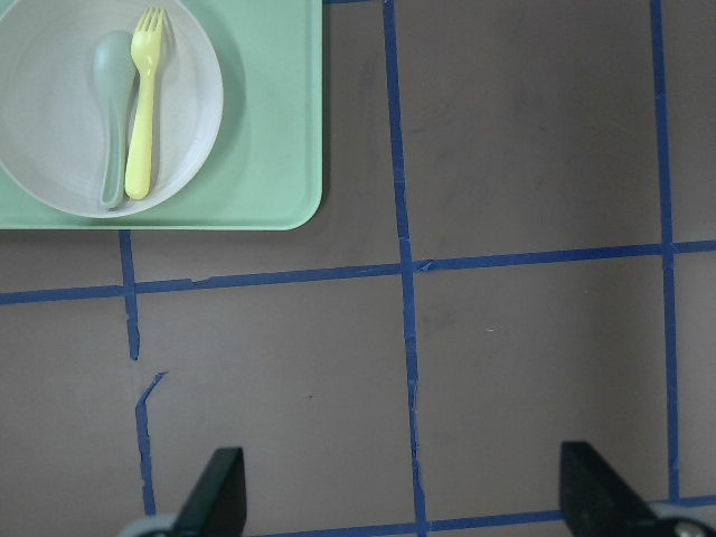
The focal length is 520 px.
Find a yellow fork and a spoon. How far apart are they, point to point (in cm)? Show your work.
Yellow fork: pixel (148, 34), depth: about 42.7 cm
Spoon: pixel (115, 72), depth: about 43.9 cm
Offset across the image: about 4.2 cm
Depth offset = 43.9 - 42.7 = 1.2 cm
Total distance = sqrt(offset across the image^2 + depth offset^2) = sqrt(4.2^2 + 1.2^2) = 4.4 cm
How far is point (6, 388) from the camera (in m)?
0.460
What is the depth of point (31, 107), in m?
0.443
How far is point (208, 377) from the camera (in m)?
0.468
